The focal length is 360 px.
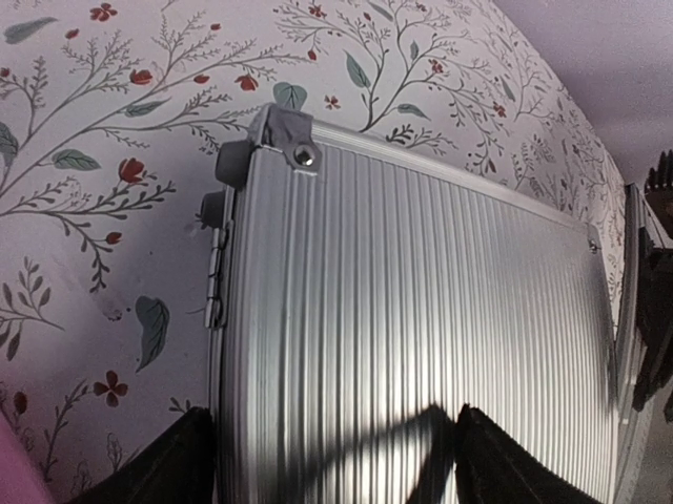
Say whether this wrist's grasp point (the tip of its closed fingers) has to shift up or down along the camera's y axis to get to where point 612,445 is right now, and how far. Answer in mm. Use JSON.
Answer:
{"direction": "down", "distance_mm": 61}

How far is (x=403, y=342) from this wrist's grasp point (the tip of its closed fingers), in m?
0.032

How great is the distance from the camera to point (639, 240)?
392 millimetres

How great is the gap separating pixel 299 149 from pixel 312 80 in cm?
11.2

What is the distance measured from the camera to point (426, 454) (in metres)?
0.088

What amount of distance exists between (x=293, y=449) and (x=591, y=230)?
7.69 inches

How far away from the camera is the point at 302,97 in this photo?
184mm

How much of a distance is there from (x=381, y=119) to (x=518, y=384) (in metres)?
0.163

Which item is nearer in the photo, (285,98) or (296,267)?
(296,267)

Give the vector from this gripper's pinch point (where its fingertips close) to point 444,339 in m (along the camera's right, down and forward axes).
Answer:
(0.033, -0.024, 0.008)

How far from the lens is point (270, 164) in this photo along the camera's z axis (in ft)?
0.318

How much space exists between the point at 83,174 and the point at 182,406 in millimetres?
101

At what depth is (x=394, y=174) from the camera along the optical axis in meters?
0.116

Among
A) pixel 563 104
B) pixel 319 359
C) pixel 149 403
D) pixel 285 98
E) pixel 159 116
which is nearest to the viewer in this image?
pixel 319 359

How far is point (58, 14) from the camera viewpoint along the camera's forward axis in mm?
129

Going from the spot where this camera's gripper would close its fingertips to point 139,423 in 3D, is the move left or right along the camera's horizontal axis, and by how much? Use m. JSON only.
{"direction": "left", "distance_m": 0.071}

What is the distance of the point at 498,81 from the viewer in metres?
0.307

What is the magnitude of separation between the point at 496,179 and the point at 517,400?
18.1 centimetres

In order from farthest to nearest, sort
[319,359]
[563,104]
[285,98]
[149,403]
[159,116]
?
[563,104]
[285,98]
[159,116]
[149,403]
[319,359]

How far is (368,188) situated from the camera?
10.9cm

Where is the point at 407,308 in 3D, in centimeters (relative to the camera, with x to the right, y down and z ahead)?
(2.1, 1.7, 10.0)

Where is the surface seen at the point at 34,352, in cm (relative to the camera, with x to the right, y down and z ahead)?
(-11.0, 3.9, 9.6)

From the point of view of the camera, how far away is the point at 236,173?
9.7 cm

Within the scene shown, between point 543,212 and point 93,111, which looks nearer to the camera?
point 93,111

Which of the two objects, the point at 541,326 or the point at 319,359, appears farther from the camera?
the point at 541,326

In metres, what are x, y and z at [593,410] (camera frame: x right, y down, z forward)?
(0.131, 0.082, 0.135)

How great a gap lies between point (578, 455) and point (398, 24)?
0.319 metres
